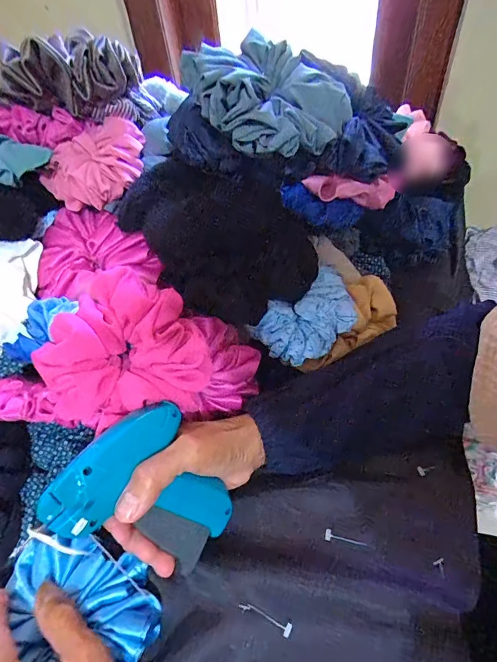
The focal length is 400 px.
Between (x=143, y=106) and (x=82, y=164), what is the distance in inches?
3.86

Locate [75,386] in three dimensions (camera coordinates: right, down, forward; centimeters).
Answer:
(-12.0, 3.8, 27.4)

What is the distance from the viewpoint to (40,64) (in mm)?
327

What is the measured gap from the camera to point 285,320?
0.344 meters

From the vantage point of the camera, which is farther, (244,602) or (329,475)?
(329,475)

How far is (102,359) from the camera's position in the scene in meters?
0.285

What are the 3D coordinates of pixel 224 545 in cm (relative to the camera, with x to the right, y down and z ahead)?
(-1.8, 16.1, 29.6)

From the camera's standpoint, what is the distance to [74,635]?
0.798ft

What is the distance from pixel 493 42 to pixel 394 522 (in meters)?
0.568

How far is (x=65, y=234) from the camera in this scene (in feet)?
1.228

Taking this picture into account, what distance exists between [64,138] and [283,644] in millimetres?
454

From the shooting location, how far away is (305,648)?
0.865ft

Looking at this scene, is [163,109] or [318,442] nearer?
[318,442]

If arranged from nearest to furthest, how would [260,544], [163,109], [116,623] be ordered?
[116,623] → [260,544] → [163,109]

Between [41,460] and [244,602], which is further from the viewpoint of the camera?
[41,460]

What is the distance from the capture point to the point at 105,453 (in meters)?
0.252

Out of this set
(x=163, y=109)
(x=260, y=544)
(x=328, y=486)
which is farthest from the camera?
(x=163, y=109)

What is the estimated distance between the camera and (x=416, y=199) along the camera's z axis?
443 millimetres

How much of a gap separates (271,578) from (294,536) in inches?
1.33

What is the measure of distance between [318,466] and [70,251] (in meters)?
0.293

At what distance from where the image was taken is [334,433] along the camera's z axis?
34.8 cm

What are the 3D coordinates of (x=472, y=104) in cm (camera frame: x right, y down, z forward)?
(35.7, -36.1, 63.1)

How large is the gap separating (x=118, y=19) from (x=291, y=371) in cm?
60.9
